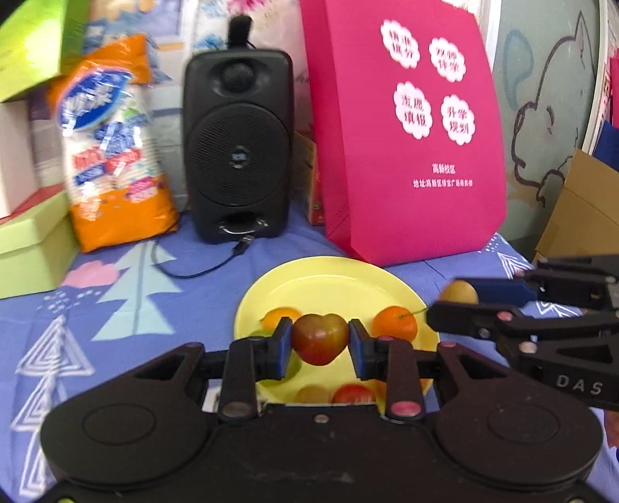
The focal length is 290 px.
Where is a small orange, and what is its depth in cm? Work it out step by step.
Pixel: (396, 322)
Endpoints: (372, 320), (417, 325)
Size in pixels = √((417 - 372)² + (325 - 320)²) = 45 px
Actual size ≈ 4.0 cm
Distance = focal length × actual size / size in pixels = 290 × 4.0 / 45 = 25.8 cm
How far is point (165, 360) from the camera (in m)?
0.082
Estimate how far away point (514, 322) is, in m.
0.109
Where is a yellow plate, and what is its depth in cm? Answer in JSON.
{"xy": [351, 289], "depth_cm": 31.1}
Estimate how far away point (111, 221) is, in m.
0.289
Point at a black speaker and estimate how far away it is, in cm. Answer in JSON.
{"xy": [239, 93], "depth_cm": 26.3}
